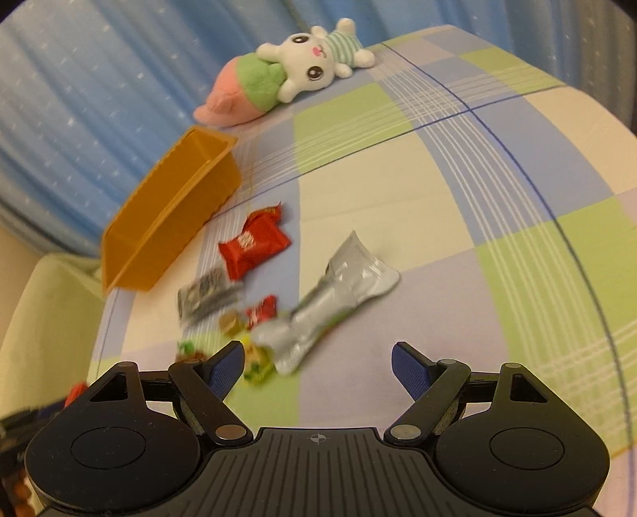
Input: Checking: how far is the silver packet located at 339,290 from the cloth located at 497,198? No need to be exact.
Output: 15 centimetres
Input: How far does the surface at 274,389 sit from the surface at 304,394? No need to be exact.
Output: 3 centimetres
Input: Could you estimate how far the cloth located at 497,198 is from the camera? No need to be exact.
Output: 21 centimetres
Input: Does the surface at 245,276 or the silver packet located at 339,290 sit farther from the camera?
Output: The surface at 245,276
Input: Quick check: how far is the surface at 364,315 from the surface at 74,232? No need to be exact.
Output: 138 centimetres
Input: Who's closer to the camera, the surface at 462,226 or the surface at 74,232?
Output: The surface at 462,226
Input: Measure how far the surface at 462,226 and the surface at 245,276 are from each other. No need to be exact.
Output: 21 centimetres
